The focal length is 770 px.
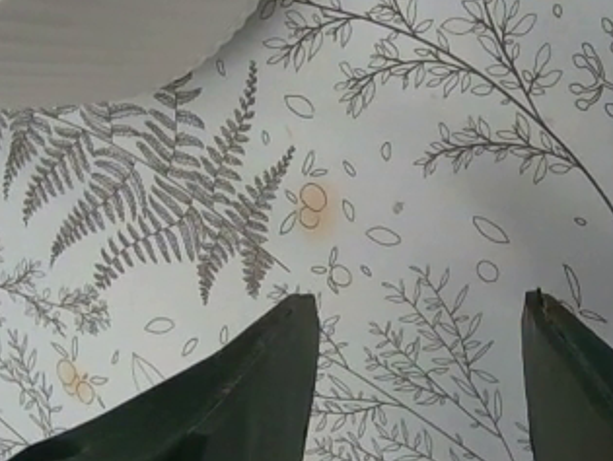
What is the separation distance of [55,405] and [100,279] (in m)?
0.06

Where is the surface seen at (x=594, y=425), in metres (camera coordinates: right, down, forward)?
(0.033, 0.022, 0.083)

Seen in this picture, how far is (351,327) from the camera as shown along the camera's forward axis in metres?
0.23

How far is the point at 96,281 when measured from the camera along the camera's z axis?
27.7 cm

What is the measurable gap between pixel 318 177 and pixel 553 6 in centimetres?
8.2

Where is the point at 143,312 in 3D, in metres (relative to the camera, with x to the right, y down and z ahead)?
(-0.054, 0.027, 0.268)

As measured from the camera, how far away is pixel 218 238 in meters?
0.25

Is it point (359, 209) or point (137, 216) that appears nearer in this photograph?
point (359, 209)

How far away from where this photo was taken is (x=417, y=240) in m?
0.21

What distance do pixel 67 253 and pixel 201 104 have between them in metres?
0.08

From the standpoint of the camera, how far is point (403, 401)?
222 mm

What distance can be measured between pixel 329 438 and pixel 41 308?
4.79 inches

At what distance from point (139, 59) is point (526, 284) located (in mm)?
113

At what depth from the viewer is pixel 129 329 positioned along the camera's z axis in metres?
0.27

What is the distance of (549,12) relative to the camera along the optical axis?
0.599ft

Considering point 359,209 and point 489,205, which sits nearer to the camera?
point 489,205

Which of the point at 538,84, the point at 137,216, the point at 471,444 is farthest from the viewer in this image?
the point at 137,216

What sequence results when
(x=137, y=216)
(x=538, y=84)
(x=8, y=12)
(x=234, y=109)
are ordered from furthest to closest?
(x=137, y=216) > (x=234, y=109) > (x=538, y=84) > (x=8, y=12)

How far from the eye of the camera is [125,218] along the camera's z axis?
10.47 inches

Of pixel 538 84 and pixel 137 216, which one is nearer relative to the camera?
pixel 538 84

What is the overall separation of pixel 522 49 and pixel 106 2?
98 mm

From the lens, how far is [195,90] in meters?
0.24

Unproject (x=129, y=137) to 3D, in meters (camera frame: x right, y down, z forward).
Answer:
(-0.056, -0.031, 0.259)
